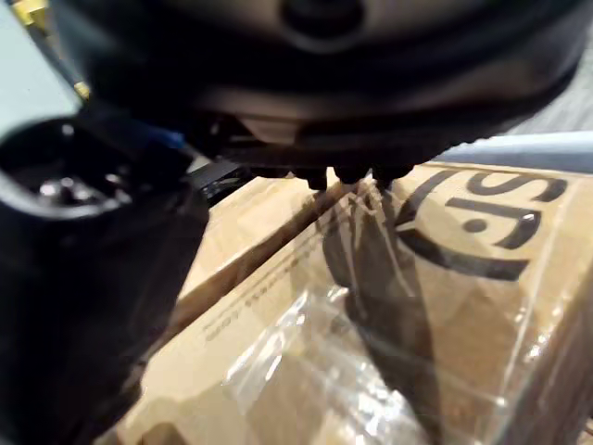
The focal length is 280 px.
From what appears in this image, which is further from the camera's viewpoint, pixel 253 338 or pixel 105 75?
pixel 253 338

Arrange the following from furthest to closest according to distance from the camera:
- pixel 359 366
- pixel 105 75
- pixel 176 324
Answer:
pixel 176 324 > pixel 359 366 > pixel 105 75

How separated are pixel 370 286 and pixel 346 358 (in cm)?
3.2

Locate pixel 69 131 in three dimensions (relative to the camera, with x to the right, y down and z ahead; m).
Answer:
(-0.039, -0.016, 0.047)

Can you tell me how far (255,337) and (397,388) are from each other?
0.06m

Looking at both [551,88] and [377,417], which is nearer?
[551,88]

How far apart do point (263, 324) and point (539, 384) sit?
0.316 feet

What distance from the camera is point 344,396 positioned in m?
0.09

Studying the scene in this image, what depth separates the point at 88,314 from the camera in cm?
4.7

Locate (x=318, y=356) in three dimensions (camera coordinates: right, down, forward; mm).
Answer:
(6, 47, 104)

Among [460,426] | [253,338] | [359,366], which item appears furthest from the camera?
[253,338]

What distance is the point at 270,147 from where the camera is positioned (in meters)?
0.07

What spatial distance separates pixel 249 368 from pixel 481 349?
82 millimetres

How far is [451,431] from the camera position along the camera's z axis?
2.97 inches

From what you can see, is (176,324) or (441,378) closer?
(441,378)

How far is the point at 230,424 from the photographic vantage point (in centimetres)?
9.8

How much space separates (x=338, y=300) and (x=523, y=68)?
3.77 inches

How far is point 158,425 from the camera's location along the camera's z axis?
0.11 meters

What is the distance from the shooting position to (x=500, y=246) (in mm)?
108

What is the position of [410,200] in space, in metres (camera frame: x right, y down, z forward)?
(0.050, -0.012, 0.129)

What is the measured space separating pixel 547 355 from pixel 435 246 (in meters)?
0.05

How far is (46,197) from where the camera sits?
0.04 metres

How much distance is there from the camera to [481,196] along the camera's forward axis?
12.1 centimetres
